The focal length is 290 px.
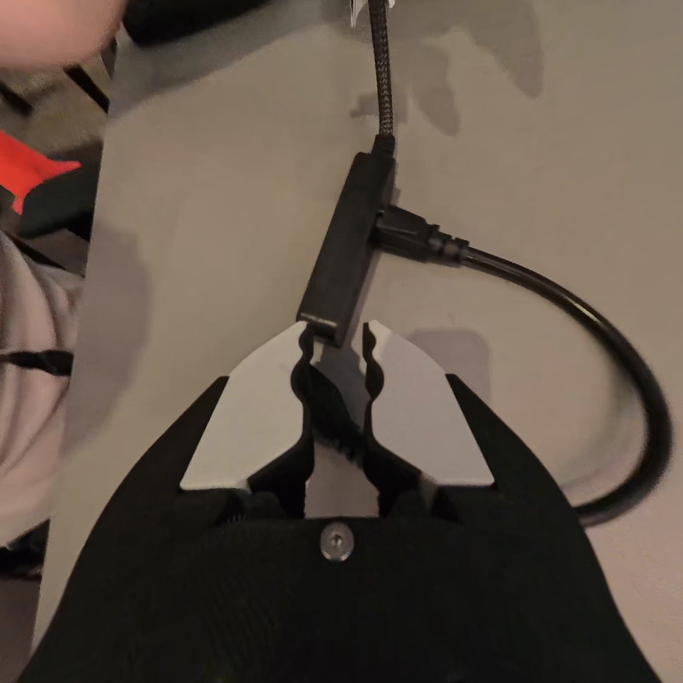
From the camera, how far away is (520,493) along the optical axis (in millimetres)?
61

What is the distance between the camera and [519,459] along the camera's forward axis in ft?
0.225

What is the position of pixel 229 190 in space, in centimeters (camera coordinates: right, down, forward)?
(-9.4, -12.6, 24.0)

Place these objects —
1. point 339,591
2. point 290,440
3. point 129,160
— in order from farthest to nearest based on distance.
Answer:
1. point 129,160
2. point 290,440
3. point 339,591

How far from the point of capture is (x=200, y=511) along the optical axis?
0.192ft

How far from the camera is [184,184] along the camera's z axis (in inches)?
9.93

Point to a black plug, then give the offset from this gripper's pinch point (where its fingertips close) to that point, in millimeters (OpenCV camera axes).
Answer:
[402,233], offset (38, -59, 28)

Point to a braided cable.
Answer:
(382,74)

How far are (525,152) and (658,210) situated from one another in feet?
0.277

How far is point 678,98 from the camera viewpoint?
0.182 meters

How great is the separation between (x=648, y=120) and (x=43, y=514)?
2.061 ft

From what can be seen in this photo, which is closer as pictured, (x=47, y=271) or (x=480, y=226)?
(x=480, y=226)

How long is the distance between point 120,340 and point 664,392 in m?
0.349

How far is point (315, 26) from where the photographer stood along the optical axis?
0.266 meters

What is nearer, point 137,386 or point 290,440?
point 290,440

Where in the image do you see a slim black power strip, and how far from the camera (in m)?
[347, 240], 0.169 m

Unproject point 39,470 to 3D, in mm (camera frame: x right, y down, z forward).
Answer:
(-297, 127, 282)

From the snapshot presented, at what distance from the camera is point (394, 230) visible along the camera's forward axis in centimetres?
17.4

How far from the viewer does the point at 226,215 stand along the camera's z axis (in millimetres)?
234

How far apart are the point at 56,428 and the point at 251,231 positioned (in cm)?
28.1
